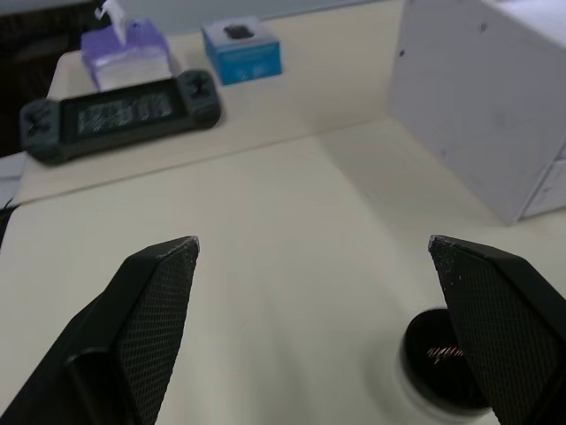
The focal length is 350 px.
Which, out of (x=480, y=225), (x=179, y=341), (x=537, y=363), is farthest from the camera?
(x=480, y=225)

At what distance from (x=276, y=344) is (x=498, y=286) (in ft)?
0.522

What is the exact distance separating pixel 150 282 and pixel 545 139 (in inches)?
9.68

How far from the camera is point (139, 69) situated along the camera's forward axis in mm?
422

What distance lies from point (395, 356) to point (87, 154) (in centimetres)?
34.5

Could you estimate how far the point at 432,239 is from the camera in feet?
0.334

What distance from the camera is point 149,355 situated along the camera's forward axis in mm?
67

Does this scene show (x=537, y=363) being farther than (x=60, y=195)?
No

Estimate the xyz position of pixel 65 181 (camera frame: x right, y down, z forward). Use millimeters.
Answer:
(-211, -29, 339)

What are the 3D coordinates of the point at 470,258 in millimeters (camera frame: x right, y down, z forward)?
(45, 11, 82)

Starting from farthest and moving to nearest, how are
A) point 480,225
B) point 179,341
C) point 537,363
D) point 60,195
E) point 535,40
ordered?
point 60,195 > point 480,225 > point 535,40 > point 179,341 > point 537,363

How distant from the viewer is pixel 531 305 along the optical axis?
63mm

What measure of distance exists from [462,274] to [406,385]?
0.117 metres

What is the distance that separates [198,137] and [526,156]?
0.968ft

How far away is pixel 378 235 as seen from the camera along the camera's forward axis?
0.266 meters

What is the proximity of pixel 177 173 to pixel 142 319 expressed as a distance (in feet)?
0.968

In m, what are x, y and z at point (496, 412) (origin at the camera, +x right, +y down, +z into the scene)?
(0.045, 0.042, 0.072)

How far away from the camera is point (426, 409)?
16.7cm

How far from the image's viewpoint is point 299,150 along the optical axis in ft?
1.154

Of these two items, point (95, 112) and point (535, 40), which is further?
point (95, 112)

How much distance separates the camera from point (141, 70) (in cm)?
42.4

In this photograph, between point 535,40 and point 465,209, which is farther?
point 465,209

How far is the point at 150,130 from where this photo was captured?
1.178 ft
